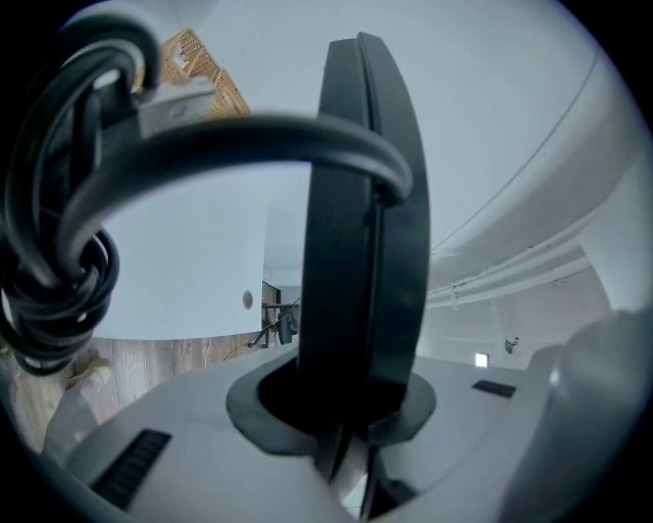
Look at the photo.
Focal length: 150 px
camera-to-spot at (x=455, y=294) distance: 165 cm
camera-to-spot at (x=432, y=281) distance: 282 cm
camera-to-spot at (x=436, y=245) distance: 130 cm
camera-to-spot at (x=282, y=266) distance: 172 cm
